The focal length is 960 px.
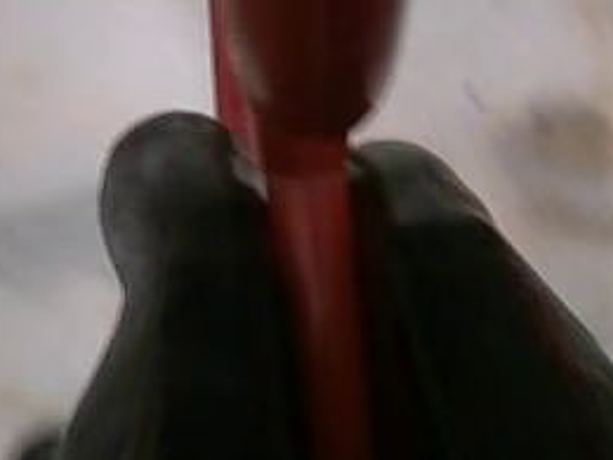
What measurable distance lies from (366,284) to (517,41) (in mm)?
672

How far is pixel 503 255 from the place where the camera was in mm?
77

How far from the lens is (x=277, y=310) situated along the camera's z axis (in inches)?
2.83

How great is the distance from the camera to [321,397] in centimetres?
7.2

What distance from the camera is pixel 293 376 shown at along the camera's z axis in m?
0.068

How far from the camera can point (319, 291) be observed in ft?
0.247

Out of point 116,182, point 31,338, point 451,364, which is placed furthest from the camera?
point 31,338

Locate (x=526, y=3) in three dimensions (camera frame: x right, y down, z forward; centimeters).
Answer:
(16.1, -16.8, 71.9)

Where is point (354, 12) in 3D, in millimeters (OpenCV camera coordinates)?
(3, -15, 66)

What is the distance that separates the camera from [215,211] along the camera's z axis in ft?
0.263

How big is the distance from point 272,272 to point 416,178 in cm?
1.7

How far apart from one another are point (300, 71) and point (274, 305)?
0.69 inches

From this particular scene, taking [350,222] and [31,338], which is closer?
[350,222]

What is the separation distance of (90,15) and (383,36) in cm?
62.5

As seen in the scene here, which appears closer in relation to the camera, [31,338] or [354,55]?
[354,55]

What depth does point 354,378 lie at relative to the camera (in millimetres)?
74

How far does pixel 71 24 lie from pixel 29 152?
97 mm

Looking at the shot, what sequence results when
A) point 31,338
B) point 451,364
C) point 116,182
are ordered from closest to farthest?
point 451,364, point 116,182, point 31,338

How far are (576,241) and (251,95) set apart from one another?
67.1 centimetres

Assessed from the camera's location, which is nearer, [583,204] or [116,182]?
[116,182]

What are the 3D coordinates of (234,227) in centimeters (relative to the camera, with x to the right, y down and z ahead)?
(-0.6, 0.0, 7.8)

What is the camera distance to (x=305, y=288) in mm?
75

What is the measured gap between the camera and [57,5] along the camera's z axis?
25.79 inches
